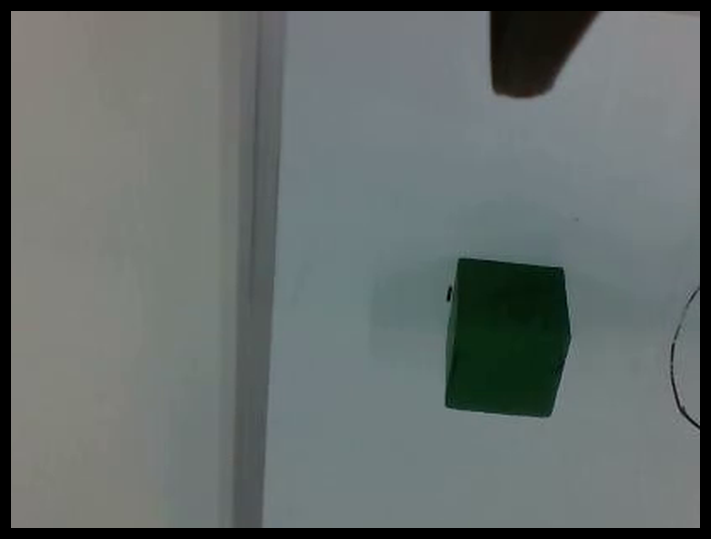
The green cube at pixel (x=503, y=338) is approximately 2 inches in width.
